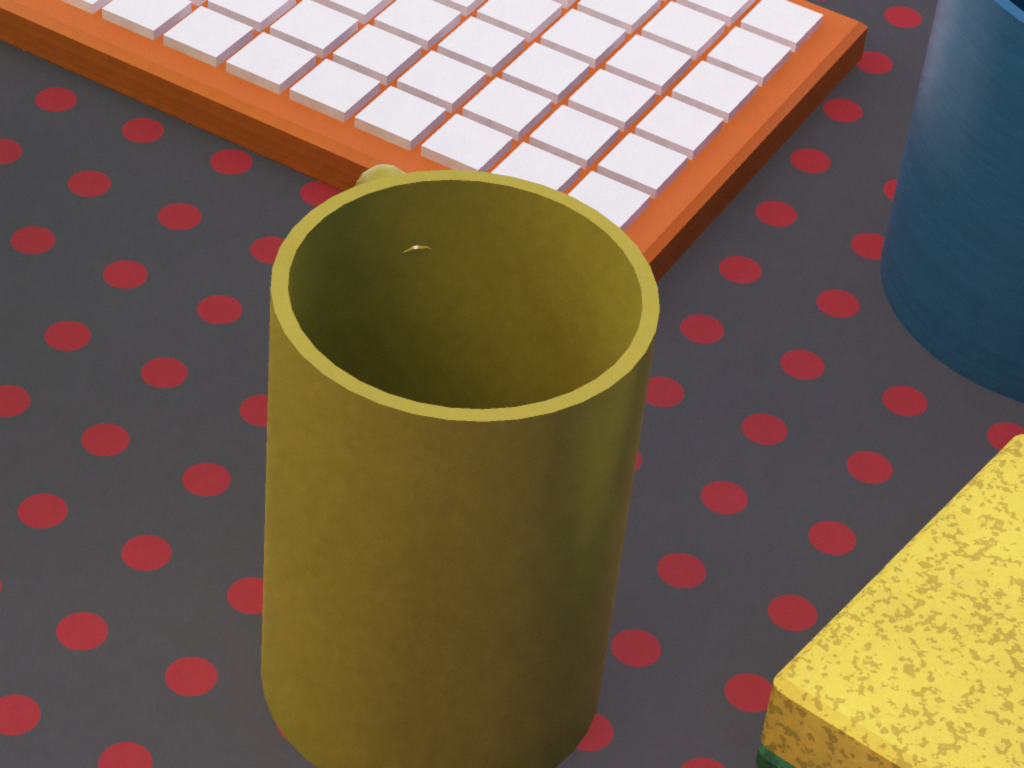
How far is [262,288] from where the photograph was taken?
607 millimetres

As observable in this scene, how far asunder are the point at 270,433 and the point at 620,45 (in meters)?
0.232

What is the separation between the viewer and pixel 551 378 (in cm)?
50.4

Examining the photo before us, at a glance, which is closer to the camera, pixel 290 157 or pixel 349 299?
pixel 349 299

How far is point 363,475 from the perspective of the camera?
446mm

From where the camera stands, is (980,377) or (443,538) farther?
(980,377)

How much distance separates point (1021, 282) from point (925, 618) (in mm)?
103

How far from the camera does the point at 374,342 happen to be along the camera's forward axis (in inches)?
19.72

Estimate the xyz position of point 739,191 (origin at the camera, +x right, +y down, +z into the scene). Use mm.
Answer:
(56, -48, 646)

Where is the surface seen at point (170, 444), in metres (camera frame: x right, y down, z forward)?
(-0.074, 0.013, 0.566)

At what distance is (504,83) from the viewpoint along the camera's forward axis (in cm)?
64.6

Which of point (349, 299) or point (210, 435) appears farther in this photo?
point (210, 435)

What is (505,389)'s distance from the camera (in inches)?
20.16

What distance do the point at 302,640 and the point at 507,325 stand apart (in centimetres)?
7.2

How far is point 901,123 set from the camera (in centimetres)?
67.7

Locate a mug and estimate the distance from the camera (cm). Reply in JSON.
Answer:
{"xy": [440, 512], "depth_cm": 44.6}

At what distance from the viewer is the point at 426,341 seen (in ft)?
1.659

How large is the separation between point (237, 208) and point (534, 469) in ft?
0.677
